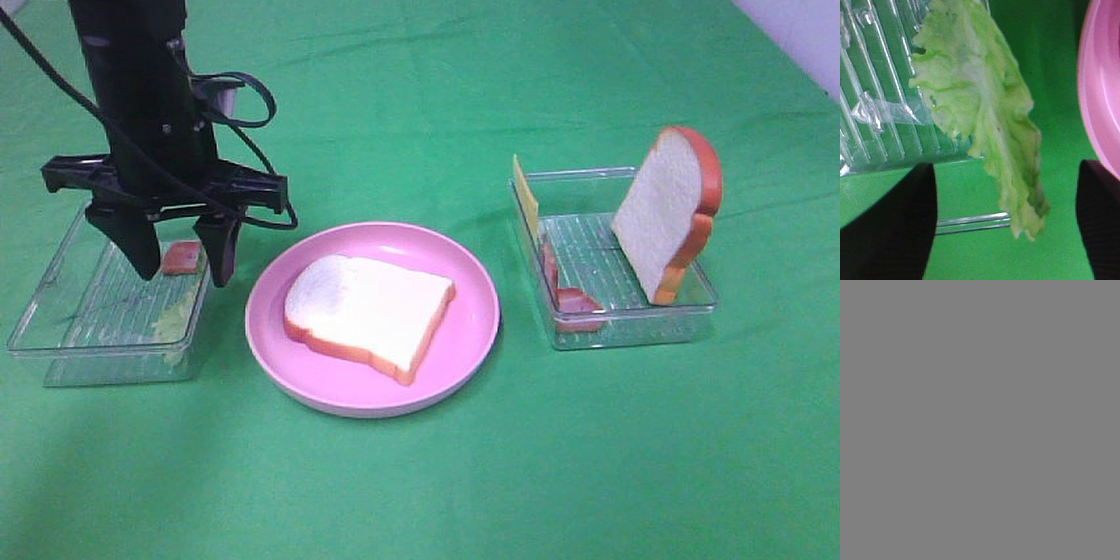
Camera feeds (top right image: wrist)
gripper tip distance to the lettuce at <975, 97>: 7 centimeters
